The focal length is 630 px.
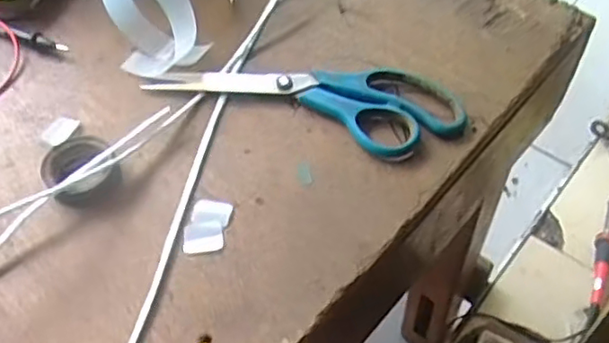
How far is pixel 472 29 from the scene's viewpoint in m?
0.507

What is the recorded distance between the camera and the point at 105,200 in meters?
0.413

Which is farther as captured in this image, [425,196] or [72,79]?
[72,79]

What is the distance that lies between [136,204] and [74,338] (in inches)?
3.70

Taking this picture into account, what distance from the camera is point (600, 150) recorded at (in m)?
1.059

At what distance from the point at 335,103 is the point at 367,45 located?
0.078 m

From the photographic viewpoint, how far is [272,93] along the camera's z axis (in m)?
0.464

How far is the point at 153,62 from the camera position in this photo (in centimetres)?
47.7

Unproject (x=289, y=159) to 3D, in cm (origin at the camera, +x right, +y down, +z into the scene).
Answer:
(-1.0, -0.8, 42.9)

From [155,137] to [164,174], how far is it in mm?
34

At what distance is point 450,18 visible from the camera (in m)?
0.516

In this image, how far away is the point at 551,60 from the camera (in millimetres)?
491

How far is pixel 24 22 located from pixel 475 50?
0.370 meters

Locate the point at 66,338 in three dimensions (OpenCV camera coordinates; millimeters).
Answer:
(-136, 95, 356)

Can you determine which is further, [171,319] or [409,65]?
[409,65]

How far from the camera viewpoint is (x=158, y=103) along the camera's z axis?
18.36 inches

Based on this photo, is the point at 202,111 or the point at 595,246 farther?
the point at 595,246

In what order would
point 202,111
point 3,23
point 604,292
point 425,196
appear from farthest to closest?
1. point 604,292
2. point 3,23
3. point 202,111
4. point 425,196

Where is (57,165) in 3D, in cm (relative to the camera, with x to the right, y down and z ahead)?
(-16.3, -0.4, 41.2)

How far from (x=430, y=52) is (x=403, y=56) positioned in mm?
22

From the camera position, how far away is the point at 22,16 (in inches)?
20.75

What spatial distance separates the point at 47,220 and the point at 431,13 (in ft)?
1.106

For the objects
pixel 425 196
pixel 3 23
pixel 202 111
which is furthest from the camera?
pixel 3 23
